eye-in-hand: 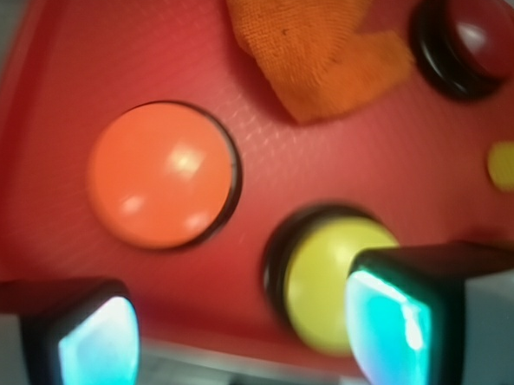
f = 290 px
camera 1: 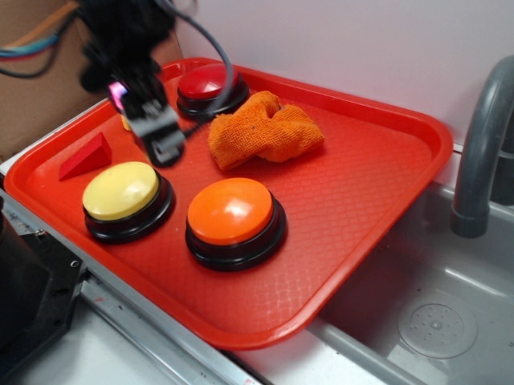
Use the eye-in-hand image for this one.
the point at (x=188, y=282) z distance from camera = 169 millimetres
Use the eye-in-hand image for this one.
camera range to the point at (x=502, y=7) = 177 millimetres
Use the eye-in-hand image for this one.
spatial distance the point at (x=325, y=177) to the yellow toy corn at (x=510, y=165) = 134 millimetres
